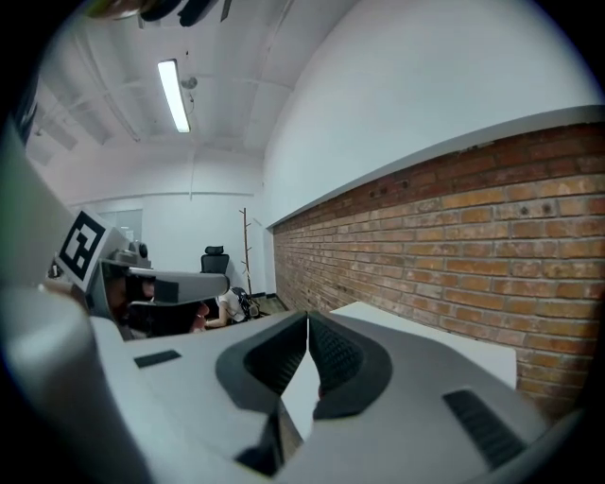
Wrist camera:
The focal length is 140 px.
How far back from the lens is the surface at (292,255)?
Around 1.84 meters.

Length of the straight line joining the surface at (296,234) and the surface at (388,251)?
Around 1.18 meters.

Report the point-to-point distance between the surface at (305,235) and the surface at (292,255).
My estimate is 0.48 meters.

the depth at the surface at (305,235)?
1.48 meters from the camera.

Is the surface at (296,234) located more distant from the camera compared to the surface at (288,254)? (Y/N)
N

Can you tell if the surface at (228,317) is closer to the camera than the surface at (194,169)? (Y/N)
Y

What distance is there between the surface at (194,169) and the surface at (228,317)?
It's about 2.81 meters.

